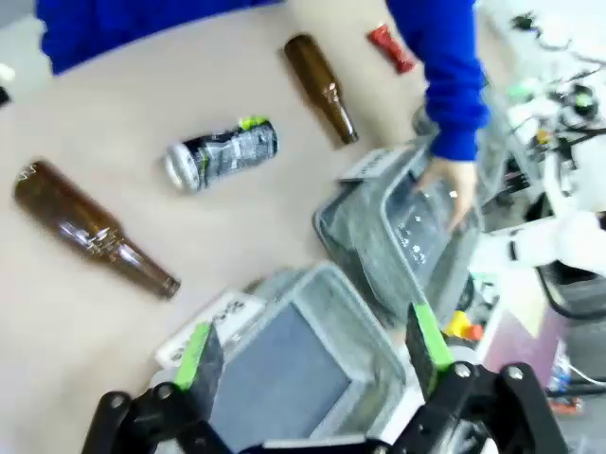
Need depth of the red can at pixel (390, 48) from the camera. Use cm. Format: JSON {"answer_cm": 64.9}
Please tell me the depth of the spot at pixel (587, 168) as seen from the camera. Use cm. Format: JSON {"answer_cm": 206.0}
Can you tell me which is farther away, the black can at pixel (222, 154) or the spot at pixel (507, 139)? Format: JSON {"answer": "spot at pixel (507, 139)"}
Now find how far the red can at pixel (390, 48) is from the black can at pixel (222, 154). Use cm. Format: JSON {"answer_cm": 50.2}
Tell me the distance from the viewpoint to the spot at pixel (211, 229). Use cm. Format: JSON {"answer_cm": 38.6}
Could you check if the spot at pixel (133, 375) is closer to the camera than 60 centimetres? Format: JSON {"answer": true}
